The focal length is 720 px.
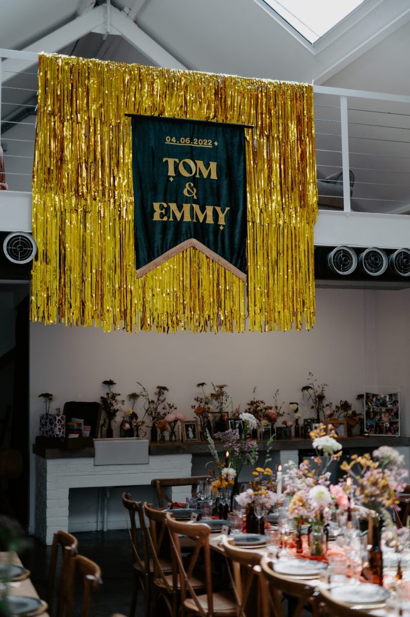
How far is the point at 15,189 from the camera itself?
29.4ft

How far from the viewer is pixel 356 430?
9164mm

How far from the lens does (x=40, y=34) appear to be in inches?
314

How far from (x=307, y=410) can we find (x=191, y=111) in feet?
15.0

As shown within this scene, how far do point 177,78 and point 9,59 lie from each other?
261cm

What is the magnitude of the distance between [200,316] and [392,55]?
3.14m

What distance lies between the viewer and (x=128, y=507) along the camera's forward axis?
4.70 m

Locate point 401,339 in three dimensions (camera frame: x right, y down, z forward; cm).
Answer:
(243, 38, 895)

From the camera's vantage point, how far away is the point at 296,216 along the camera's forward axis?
5926mm

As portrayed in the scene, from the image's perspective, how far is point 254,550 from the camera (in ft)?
12.7

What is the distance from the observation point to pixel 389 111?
24.1 feet

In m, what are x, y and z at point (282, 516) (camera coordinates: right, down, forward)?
(0.41, 1.09, 3.78)

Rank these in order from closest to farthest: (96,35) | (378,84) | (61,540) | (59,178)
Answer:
(61,540) → (59,178) → (378,84) → (96,35)

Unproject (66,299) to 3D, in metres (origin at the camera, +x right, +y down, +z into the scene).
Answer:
(-1.02, -0.06, 5.34)

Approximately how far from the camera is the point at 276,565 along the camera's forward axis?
336 centimetres

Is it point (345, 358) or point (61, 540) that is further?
point (345, 358)

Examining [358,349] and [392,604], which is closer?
[392,604]

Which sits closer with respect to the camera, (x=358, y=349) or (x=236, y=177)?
(x=236, y=177)

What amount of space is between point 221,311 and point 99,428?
9.64 ft

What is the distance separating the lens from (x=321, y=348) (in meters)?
9.28

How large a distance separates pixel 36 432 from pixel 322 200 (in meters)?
3.95

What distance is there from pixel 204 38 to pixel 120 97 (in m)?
2.70

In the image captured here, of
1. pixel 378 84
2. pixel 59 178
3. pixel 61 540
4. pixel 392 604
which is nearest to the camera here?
pixel 392 604
